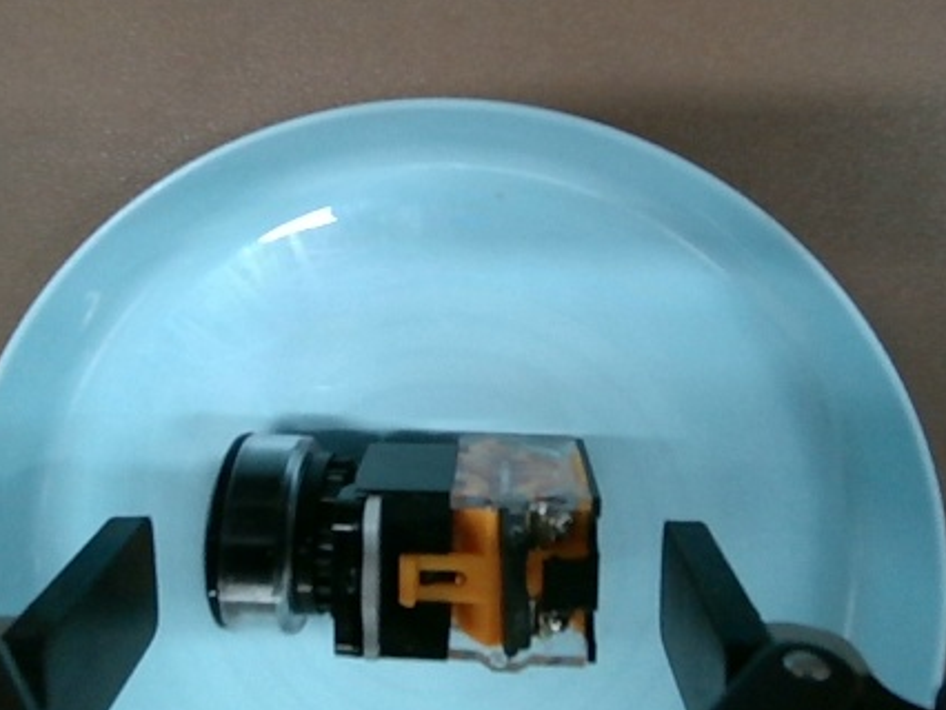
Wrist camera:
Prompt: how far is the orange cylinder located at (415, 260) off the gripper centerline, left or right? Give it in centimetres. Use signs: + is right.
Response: no orange cylinder in view

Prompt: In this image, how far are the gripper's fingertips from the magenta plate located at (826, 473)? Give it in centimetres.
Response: no magenta plate visible

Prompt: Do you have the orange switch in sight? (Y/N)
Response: Y

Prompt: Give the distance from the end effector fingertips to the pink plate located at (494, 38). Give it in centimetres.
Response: not in view

